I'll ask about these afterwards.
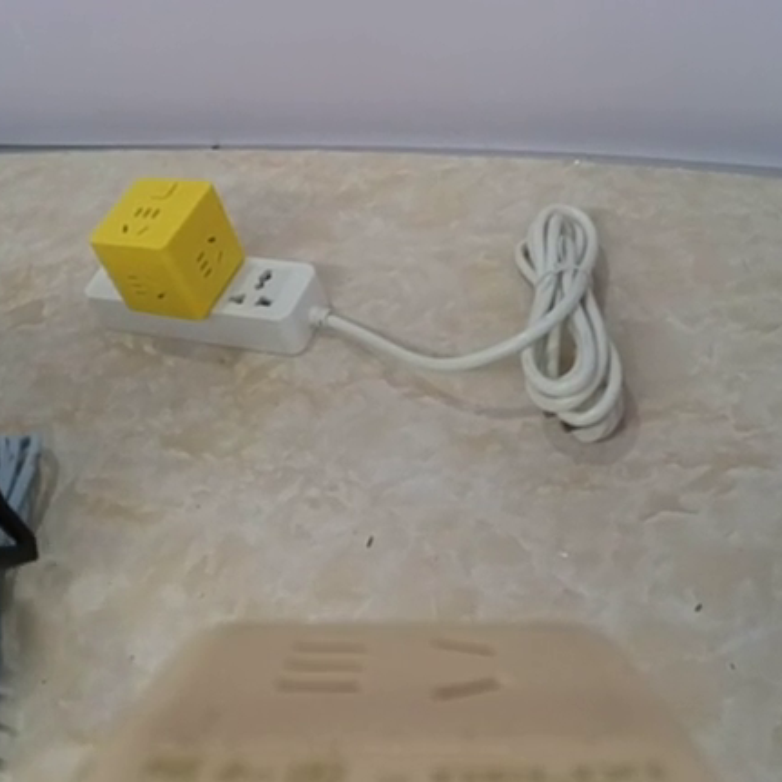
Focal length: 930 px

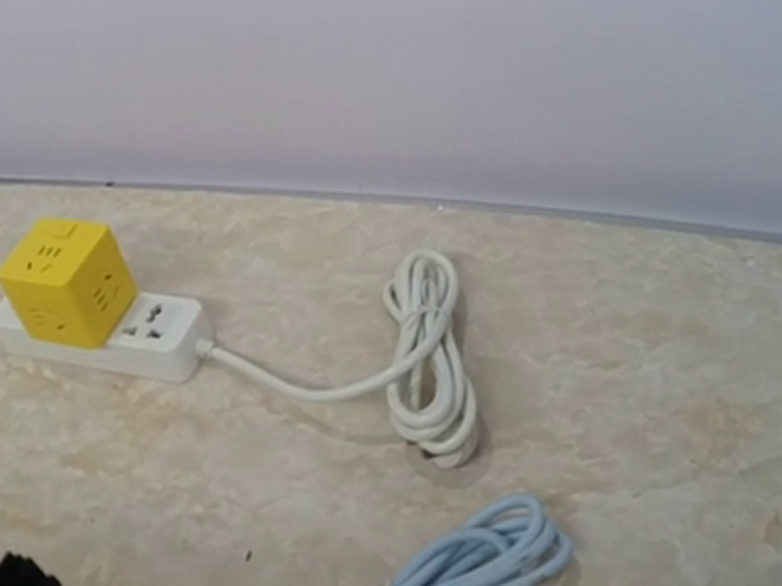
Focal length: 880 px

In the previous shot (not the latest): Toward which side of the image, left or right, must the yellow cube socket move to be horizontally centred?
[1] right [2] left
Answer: [1]
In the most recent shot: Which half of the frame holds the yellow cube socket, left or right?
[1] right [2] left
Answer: [2]
